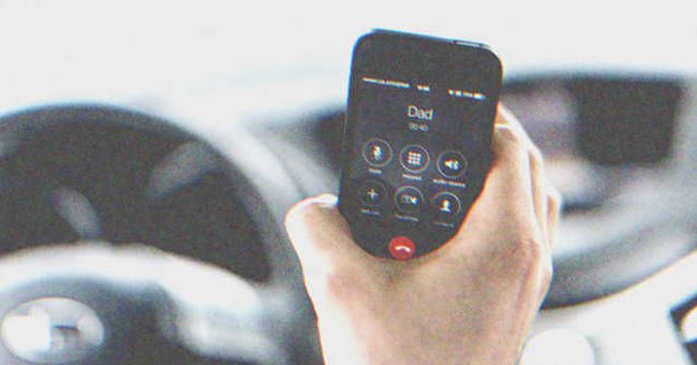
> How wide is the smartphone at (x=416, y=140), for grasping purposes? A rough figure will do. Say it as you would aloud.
Six centimetres
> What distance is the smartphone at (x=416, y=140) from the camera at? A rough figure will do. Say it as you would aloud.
Fifty-seven centimetres
